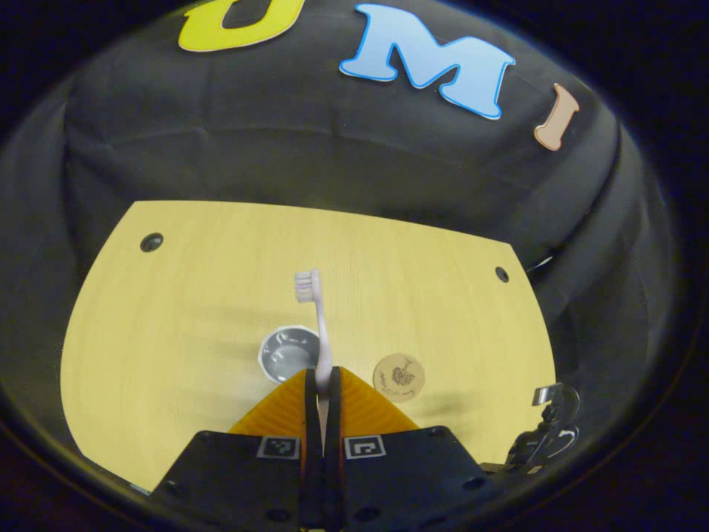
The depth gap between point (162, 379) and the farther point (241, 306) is 136 millimetres.
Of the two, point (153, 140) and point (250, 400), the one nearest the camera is point (250, 400).
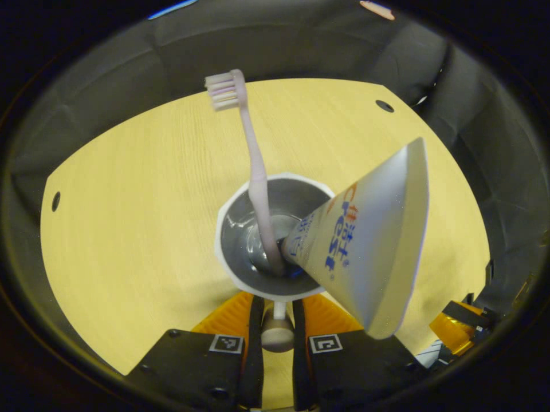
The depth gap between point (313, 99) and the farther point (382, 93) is 52 millimetres.
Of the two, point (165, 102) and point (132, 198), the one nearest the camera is point (132, 198).
